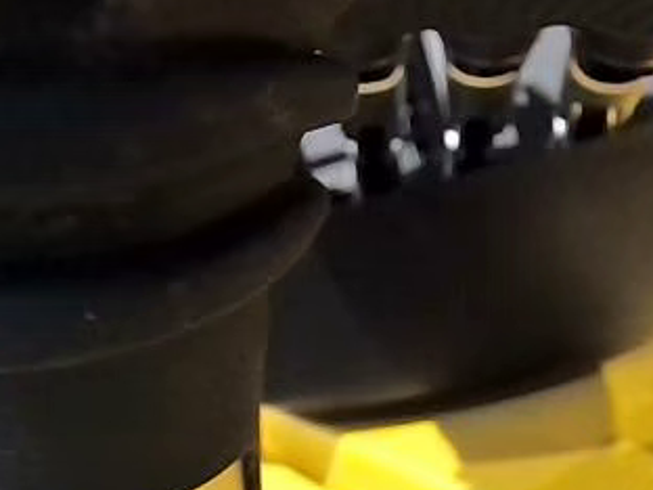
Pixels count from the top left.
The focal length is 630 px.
Compute the depth difference, the surface at (323, 442) minus the surface at (300, 204). Report lengths in inches. Just the number. Answer: 2.9
What's the 3D distance the surface at (11, 474) to the surface at (413, 24), in inches? Just the number. Answer: 3.1
Depth of the surface at (584, 451) from the viewer, in inches? Just the number. Answer: 4.4
Tell me how far it is between the surface at (44, 384) and the surface at (584, 451). Report lengths in inches. Just the number. Answer: 3.7
How much is the distance from the surface at (633, 380) to the surface at (300, 204), in inches? Just the number. Answer: 3.8
